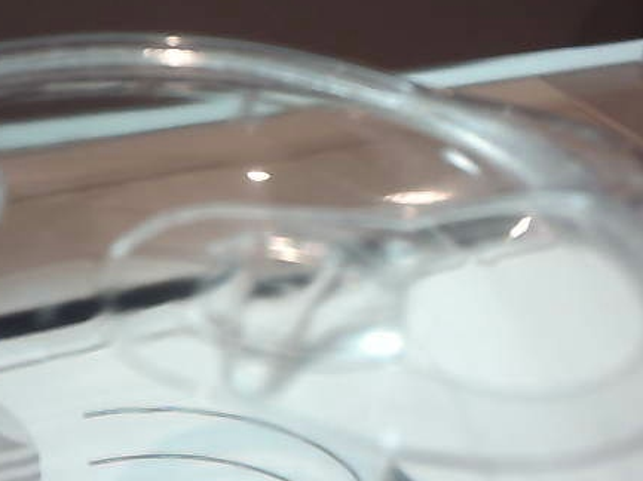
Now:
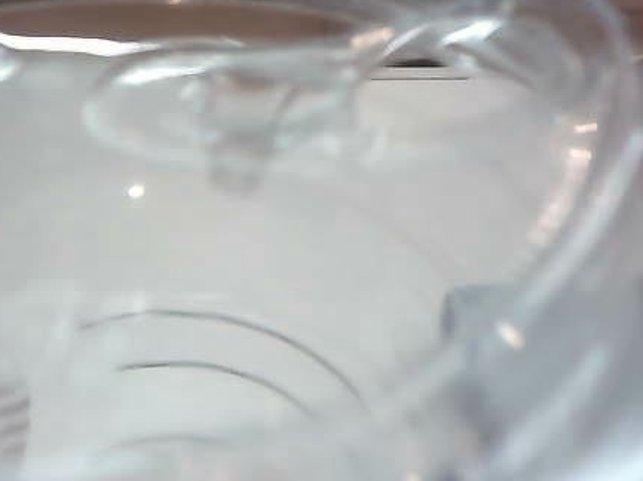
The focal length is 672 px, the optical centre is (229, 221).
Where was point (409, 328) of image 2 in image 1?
out of view
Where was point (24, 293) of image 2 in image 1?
out of view
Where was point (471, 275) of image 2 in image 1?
out of view
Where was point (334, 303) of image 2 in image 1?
out of view
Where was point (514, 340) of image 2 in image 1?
out of view
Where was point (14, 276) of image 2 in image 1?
out of view
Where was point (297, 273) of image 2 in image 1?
out of view
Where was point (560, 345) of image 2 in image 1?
out of view
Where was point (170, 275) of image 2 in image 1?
out of view
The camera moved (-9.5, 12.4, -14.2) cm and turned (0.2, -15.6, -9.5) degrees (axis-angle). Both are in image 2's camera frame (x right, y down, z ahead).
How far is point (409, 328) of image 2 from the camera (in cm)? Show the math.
Match in image 1: out of view, so can't triangulate
Estimated depth ≈ 28.9 cm
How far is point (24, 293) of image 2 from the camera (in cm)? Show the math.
Match in image 1: out of view, so can't triangulate
Estimated depth ≈ 29.6 cm
